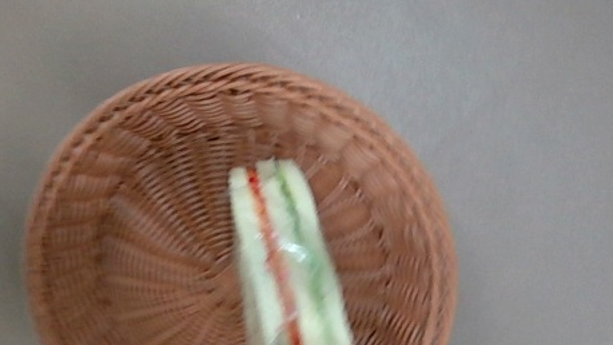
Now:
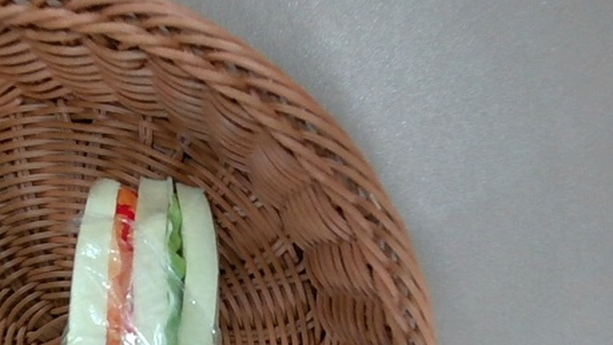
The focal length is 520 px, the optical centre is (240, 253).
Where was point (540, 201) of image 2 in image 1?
[493, 118]
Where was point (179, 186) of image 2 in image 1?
[279, 161]
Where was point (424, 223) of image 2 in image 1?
[426, 150]
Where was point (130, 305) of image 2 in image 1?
[271, 225]
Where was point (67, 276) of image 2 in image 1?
[220, 230]
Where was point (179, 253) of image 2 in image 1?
[289, 195]
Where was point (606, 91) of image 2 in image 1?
[513, 46]
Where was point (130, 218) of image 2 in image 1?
[257, 183]
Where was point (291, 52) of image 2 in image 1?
[324, 70]
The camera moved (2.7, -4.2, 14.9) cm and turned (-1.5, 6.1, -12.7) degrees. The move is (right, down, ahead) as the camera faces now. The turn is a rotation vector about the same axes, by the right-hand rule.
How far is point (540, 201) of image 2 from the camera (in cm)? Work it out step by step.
Match in image 1: (493, 118)
Lens distortion: small
With the camera's turn undone = (493, 118) rotated by (1.5, -6.1, 12.7) degrees = (453, 161)
Parallax in x = 453 - 540 = -87 px
Pixels from centre = 453 - 240 = 213 px
Depth = (focal length * move right - pixels from centre * move ahead) / parallax = (520 * 2.7 - 213 * 14.9) / (-87) = (1404 - 3173.7) / (-87) = -1769.7 / (-87) = 20.3 cm
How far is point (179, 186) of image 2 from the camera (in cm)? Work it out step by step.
Match in image 1: (279, 161)
Lens distortion: small
With the camera's turn undone = (279, 161) rotated by (1.5, -6.1, 12.7) degrees = (245, 152)
Parallax in x = 245 - 179 = 66 px
Pixels from centre = 245 - 240 = 5 px
Depth = (focal length * move right - pixels from centre * move ahead) / parallax = (520 * 2.7 - 5 * 14.9) / 66 = (1404 - 74.5) / 66 = 1329.5 / 66 = 20.1 cm
